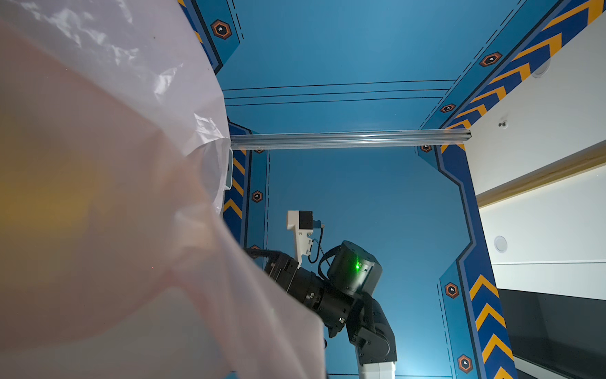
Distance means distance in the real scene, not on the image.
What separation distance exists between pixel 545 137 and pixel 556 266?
843 millimetres

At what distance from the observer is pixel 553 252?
1676mm

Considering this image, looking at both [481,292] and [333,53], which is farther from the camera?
[481,292]

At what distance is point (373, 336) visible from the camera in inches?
13.46

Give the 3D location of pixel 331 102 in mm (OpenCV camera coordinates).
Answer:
(91, -269, 764)

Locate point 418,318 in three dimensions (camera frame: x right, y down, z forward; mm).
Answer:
(376, 395, 777)

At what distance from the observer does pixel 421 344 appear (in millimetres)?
756

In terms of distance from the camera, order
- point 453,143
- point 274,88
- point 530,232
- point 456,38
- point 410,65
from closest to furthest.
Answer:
point 456,38 < point 410,65 < point 274,88 < point 453,143 < point 530,232

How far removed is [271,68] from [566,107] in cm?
206.1

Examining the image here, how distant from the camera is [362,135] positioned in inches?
36.71

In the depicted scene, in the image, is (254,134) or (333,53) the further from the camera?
(254,134)

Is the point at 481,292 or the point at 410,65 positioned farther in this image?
the point at 481,292

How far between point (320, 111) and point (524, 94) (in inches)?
79.08

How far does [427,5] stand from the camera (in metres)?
0.488

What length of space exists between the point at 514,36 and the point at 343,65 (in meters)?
0.393

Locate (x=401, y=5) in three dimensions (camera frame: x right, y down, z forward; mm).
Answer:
(204, -359, 486)

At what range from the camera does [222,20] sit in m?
0.504

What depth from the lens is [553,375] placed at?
1.664 meters

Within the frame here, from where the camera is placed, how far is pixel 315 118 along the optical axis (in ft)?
2.765

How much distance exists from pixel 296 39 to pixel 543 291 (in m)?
2.365

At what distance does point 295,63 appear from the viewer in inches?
24.25

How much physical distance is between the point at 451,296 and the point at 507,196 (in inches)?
68.52

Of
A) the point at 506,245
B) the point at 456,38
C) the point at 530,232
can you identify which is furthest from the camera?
the point at 506,245
